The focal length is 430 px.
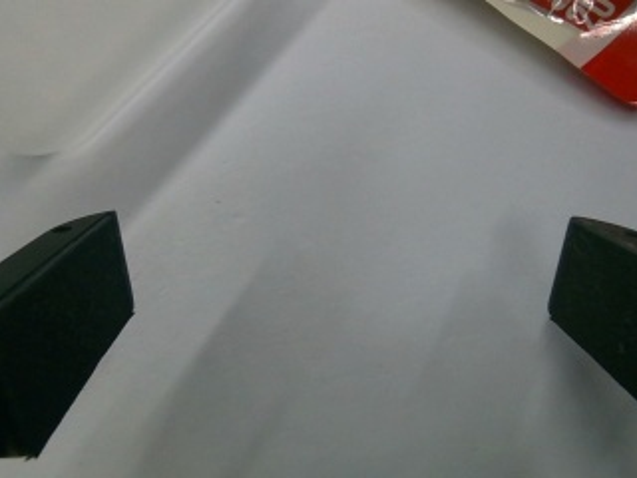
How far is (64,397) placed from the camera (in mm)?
70

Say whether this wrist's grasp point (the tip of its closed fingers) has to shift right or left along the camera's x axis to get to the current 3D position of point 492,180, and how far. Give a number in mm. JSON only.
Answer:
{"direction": "right", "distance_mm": 42}

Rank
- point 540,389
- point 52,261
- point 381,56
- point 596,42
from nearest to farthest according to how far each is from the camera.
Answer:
point 52,261, point 540,389, point 596,42, point 381,56

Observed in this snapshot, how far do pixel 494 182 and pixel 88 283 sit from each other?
0.10 m

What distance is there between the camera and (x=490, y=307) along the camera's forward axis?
11.0cm

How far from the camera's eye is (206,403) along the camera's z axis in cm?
11.4

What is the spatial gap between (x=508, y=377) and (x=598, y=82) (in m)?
0.09

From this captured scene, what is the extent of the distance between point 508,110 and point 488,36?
0.03m

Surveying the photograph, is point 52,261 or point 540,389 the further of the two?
point 540,389

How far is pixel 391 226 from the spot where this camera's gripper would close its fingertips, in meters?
0.02

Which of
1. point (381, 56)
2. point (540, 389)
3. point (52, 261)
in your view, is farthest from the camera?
point (381, 56)

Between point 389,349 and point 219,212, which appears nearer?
point 389,349

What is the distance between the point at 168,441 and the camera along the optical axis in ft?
0.37

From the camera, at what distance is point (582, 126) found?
12.5cm

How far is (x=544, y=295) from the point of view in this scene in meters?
0.11

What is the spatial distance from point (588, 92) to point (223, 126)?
11.5cm

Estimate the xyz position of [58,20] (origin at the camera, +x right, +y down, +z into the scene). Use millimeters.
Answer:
(-76, -64, 124)

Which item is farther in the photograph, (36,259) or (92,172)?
(92,172)

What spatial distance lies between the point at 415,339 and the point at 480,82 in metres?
0.08

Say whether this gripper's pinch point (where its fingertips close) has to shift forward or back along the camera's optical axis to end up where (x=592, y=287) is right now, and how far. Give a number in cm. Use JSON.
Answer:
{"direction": "back", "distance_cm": 3.4}

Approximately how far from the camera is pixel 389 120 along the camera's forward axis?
0.452 feet

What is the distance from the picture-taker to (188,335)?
0.12 m

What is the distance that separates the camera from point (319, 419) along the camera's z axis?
0.11 metres

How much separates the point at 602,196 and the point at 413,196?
0.05 m

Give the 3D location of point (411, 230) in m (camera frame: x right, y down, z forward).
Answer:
(0.026, -0.003, 0.122)

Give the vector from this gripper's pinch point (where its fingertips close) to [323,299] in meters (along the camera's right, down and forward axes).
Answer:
(-0.007, 0.015, 0.007)

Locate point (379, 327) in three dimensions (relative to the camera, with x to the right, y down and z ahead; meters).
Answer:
(0.016, 0.023, 0.113)
